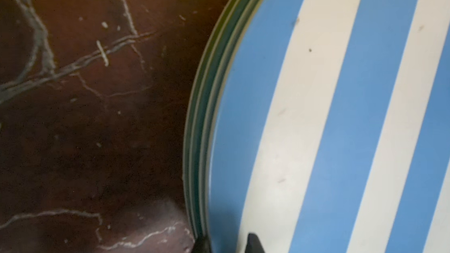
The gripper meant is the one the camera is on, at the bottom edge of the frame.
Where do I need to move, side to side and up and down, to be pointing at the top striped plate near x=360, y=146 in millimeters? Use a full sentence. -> The planar move that aligns the end effector with the top striped plate near x=360, y=146 is 61 mm right and 14 mm up.
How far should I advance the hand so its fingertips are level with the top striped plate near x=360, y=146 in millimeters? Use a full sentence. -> Measured along the approach axis, the fingertips are short of the top striped plate near x=360, y=146 by 36 mm.
